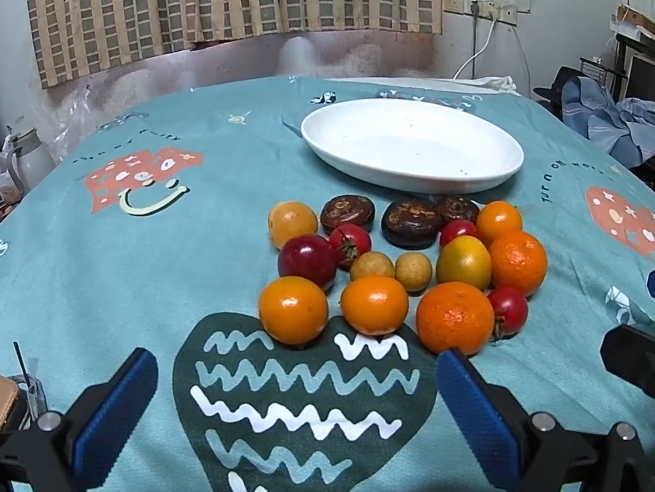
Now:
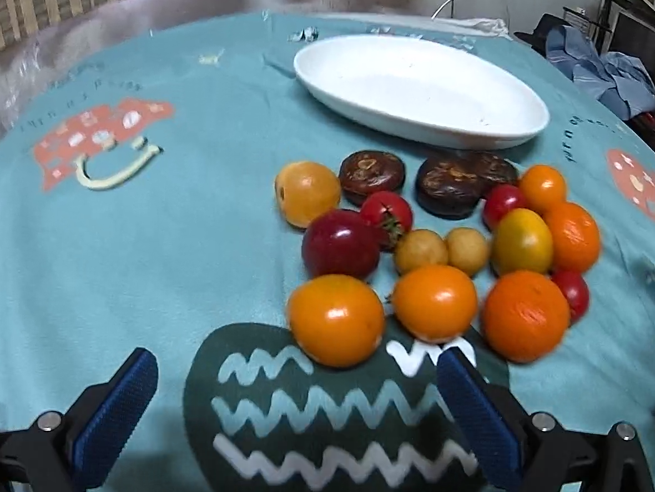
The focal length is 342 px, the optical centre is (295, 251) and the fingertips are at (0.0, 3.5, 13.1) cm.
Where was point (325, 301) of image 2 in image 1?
[281, 293]
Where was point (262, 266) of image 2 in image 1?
[252, 276]
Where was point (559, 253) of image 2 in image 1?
[499, 272]
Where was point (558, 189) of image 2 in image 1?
[511, 221]
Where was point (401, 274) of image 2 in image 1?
[350, 283]
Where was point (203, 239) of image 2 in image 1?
[212, 255]
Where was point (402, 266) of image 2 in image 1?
[352, 278]
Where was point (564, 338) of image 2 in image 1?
[500, 343]
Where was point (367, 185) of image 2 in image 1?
[338, 221]
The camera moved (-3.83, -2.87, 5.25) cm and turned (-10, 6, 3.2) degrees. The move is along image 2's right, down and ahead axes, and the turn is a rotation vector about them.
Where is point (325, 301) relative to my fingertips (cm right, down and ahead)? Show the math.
In image 1: (281, 293)
Lens distortion: small
Without the rotation = (281, 293) rotated by (10, -6, -3.2) degrees = (246, 235)
Parallax in x = 246 - 325 = -79 px
Pixels from centre = 246 - 295 = -49 px
Depth = (focal length * move right - pixels from centre * move ahead) / parallax = (342 * (-3.83) - (-49) * 5.25) / (-79) = (-1309.86 - (-257.25)) / (-79) = -1052.61 / (-79) = 13.3 cm
Right of the camera = (x - centre x) * depth / focal length = (325 - 295) * 13.3 / 342 = 1.2 cm
Down from the camera = (y - centre y) * depth / focal length = (301 - 251) * 13.3 / 342 = 1.9 cm
Offset = (right, down, depth) - fingertips = (1.2, 1.9, 13.3) - (0.0, 3.5, 13.1) = (1.2, -1.6, 0.2) cm
Between the fingers? maybe
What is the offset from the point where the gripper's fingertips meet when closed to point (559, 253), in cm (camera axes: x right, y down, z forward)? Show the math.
In image 1: (499, 272)
Lens distortion: too large to triangulate
Depth ≈ 15.1 cm
Right of the camera ≈ 15.0 cm
Down from the camera ≈ 0.1 cm
Offset = (right, down, depth) - fingertips = (15.0, 0.1, 15.1) - (0.0, 3.5, 13.1) = (15.0, -3.4, 2.0) cm
Between the fingers? no
